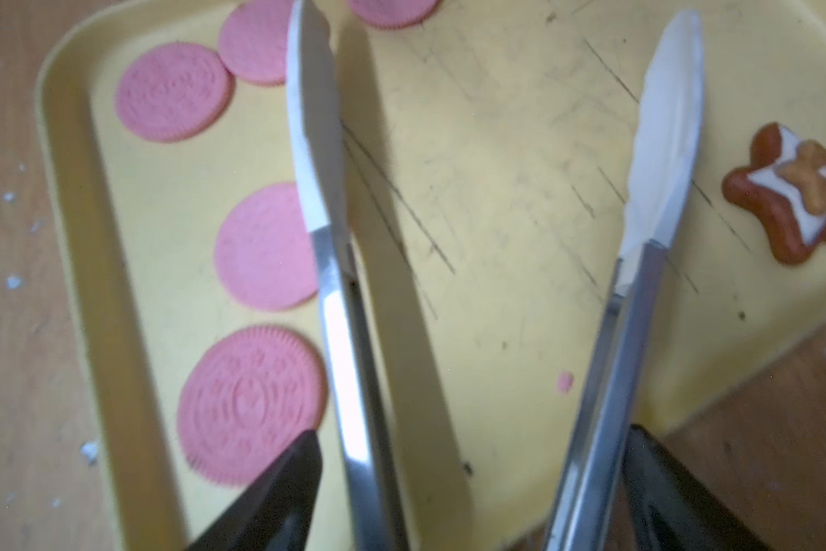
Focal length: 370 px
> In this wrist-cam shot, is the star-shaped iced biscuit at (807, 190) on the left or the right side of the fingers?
right
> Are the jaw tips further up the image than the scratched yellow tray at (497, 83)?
no
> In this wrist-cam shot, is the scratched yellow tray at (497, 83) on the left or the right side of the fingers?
right
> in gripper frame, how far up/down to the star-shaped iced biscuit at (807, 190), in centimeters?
up: 4.5
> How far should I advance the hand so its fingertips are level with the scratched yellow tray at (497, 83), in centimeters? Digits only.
10.1
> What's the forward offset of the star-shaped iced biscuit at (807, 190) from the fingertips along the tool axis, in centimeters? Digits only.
5.9
